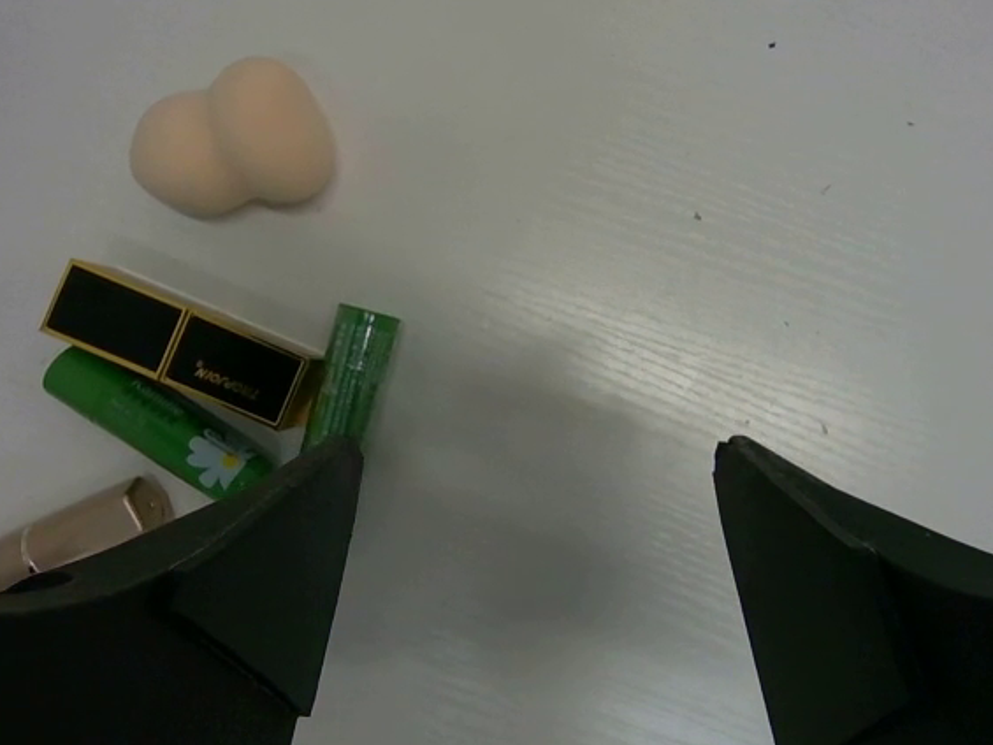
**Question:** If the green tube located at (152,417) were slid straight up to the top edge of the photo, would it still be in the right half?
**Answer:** no

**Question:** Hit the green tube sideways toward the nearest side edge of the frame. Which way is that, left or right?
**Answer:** left

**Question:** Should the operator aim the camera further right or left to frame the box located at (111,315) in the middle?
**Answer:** left

